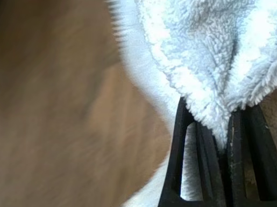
Which is farther away in this picture, point 6,107 or point 263,159? Answer: Of point 6,107 and point 263,159, the one sitting further away is point 6,107.
I'd like the distance from the camera to point 128,179. Measure in inches. Answer: Point 128,179 appears at a camera distance of 8.7 inches.
Determine whether point 78,165 is located at a distance greater than 20 inches from the camera. Answer: No.
depth from camera for point 3,139
Measure in inches. Answer: The picture puts point 3,139 at a depth of 11.2 inches.
What is the depth value of point 6,57 in inches? Answer: Point 6,57 sits 9.8 inches from the camera.
Compute the norm of the vector from point 78,165 to point 263,159. Measure in inches. Answer: The real-world distance between point 78,165 and point 263,159 is approximately 6.8 inches.
